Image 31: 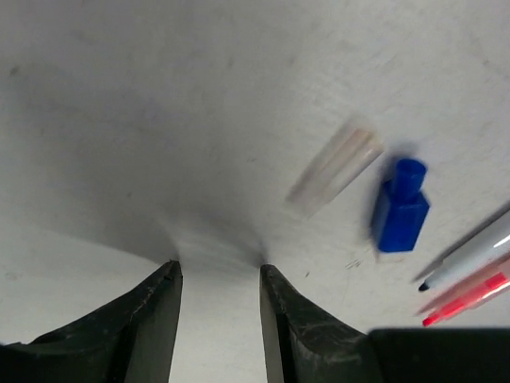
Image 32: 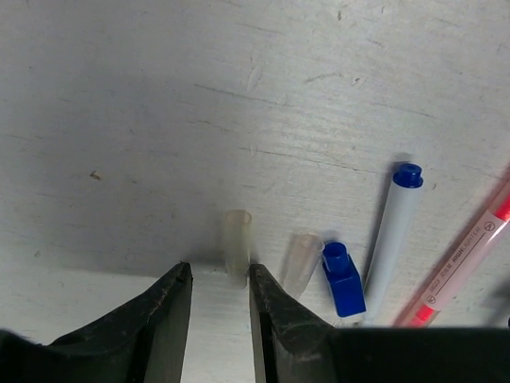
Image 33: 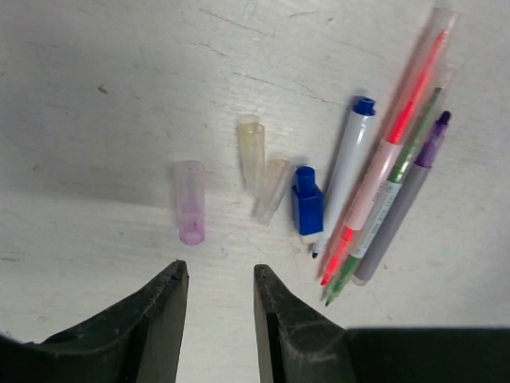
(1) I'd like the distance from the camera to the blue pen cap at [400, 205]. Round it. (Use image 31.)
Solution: around 5 inches
